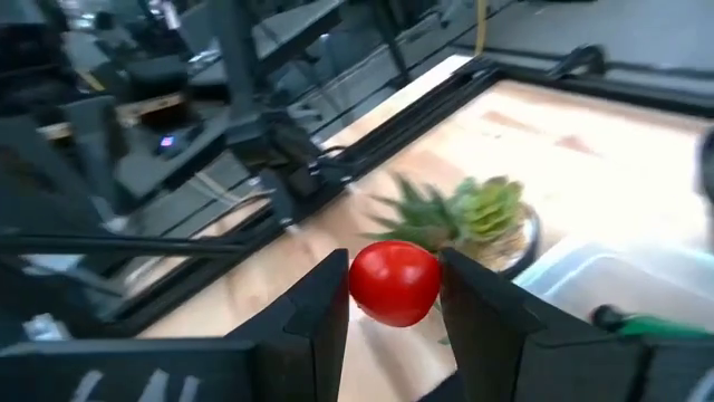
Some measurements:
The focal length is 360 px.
The width of the small red tomato at (395, 269) is 2.4 cm.
